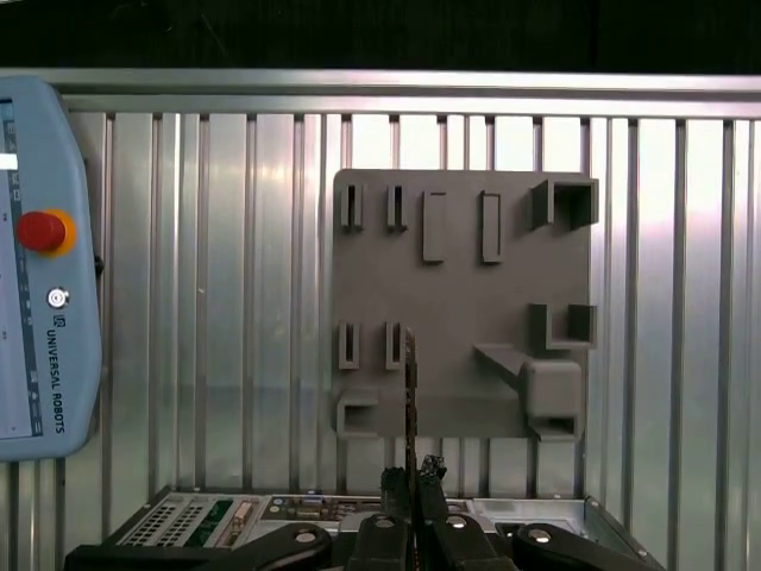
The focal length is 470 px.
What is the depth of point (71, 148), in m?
0.355
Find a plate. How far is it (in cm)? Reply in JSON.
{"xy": [476, 297], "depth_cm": 38.2}
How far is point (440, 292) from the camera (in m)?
0.382
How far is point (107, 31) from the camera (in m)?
1.191
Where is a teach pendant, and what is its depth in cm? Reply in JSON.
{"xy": [37, 275], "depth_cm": 35.6}
